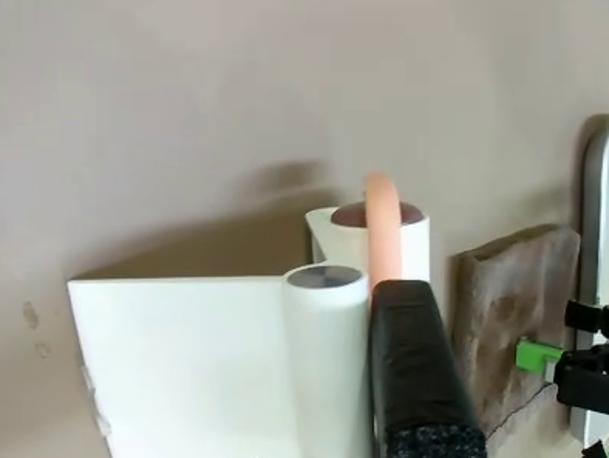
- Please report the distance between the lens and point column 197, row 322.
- 18.6 cm
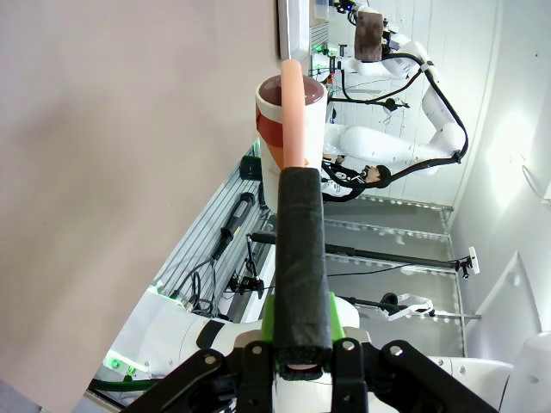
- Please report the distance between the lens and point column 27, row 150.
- 16.9 cm
